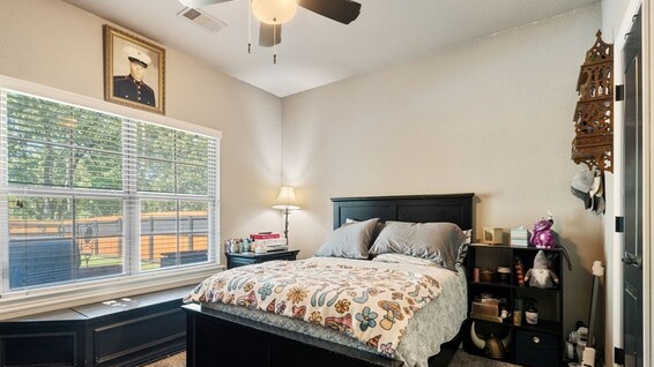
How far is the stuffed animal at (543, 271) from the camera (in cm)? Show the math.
Endpoints: (541, 250), (541, 288)
Physical size ≈ 30.3 cm
Size in the image = 288 - 250 = 38 px
Focal length ≈ 340 px
Distance from the camera = focal length × physical size / size in the image = 340 × 30.3 / 38 = 271.1 cm
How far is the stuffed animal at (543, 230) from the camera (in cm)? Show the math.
Endpoints: (543, 217), (543, 249)
Physical size ≈ 25.3 cm
Size in the image = 249 - 217 = 32 px
Distance from the camera = focal length × physical size / size in the image = 340 × 25.3 / 32 = 268.8 cm
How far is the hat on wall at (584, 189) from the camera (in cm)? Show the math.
Endpoints: (588, 170), (586, 209)
Physical size ≈ 30.3 cm
Size in the image = √((588 - 586)² + (209 - 170)²) = 39 px
Distance from the camera = focal length × physical size / size in the image = 340 × 30.3 / 39 = 264.2 cm
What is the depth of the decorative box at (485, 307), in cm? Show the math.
Endpoints: (470, 308), (500, 309)
Physical size ≈ 24.9 cm
Size in the image = √((500 - 470)² + (309 - 308)²) = 30 px
Distance from the camera = focal length × physical size / size in the image = 340 × 24.9 / 30 = 282.2 cm
